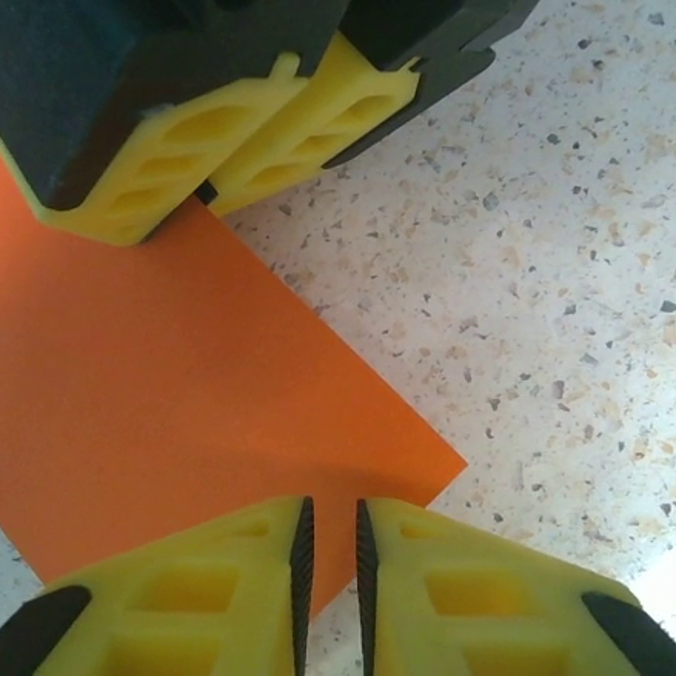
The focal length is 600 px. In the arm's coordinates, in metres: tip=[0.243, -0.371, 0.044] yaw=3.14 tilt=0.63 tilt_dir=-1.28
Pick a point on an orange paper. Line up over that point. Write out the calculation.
Orange paper: pixel (119, 398)
Spot straight below the gripper: (355, 503)
Gap right in the image ≈ -0.051 m
Gap up in the image ≈ 0.019 m
Image right, in the arm's axes = (cos(yaw), sin(yaw)) = (cos(3.14), sin(3.14)) = (-1.000, 0.002)
Image up, in the arm's axes = (-sin(yaw), cos(yaw)) = (-0.002, -1.000)
Move = gap right * image right + gap up * image up = -0.051 * (-1.000, 0.002) + 0.019 * (-0.002, -1.000) = (0.051, -0.019) m
Goal = tip + move = (0.243, -0.371) + (0.051, -0.019) = (0.294, -0.390) m
Distance to move = sqrt(0.051^2 + (-0.019)^2) = 0.054 m
Already lined up (within 0.02 m)? 0.054 >= 0.02, so no
